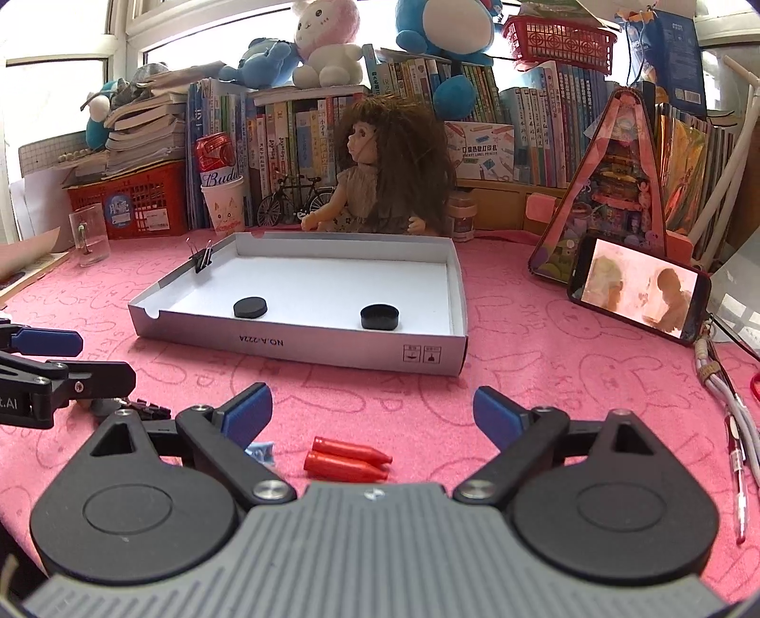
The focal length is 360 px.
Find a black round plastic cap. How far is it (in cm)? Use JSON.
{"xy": [375, 316], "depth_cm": 31.2}
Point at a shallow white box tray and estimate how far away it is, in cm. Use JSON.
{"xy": [315, 282], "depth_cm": 39.8}
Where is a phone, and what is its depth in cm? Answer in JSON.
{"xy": [663, 297], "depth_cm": 28.4}
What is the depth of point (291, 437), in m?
0.204
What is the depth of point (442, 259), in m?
0.444
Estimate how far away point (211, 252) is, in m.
0.409
